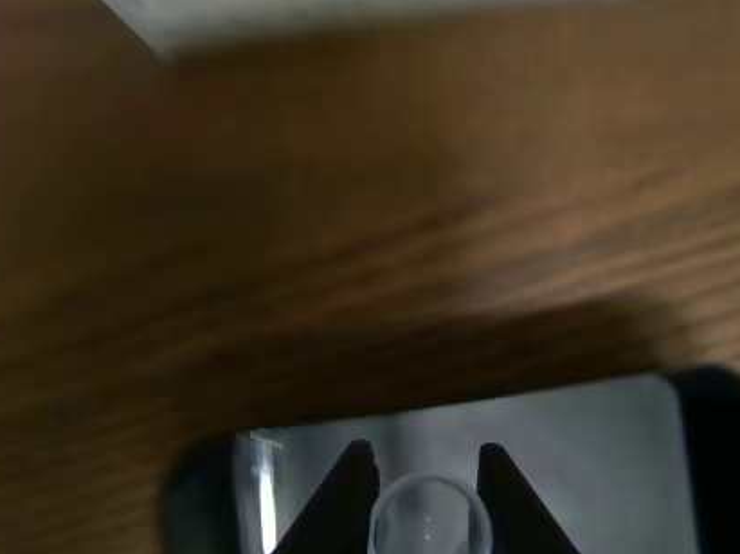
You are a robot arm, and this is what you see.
Along the camera's viewing axis, the black tray @ (733,475) is 17.7 centimeters out.
Along the camera's viewing axis, the spot at pixel (247,544) is 21.0 centimeters out.
Along the camera's viewing axis, the spot at pixel (200,92) is 22.1 centimeters out.
Along the camera's viewing axis, the spot at pixel (98,13) is 22.3 centimeters out.
Along the camera's viewing axis, the spot at pixel (643,177) is 21.3 centimeters out.
